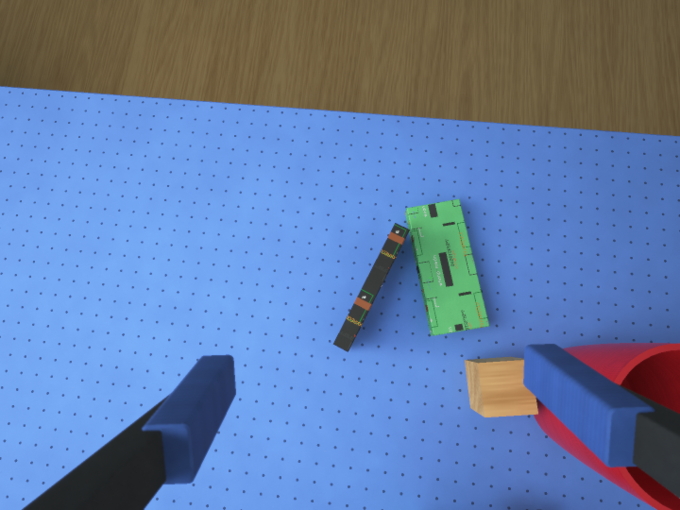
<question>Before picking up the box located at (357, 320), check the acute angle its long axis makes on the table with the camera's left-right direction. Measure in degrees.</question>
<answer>roughly 62 degrees</answer>
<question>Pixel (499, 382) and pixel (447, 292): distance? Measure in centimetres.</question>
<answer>roughly 8.5 cm</answer>
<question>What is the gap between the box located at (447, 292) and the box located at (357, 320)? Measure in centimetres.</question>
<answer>roughly 0.8 cm</answer>
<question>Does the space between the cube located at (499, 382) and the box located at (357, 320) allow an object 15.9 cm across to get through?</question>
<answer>no</answer>
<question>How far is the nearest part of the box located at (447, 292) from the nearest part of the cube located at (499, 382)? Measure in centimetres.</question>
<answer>roughly 2.6 cm</answer>
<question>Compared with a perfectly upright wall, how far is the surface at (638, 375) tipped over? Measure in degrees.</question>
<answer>roughly 5 degrees</answer>
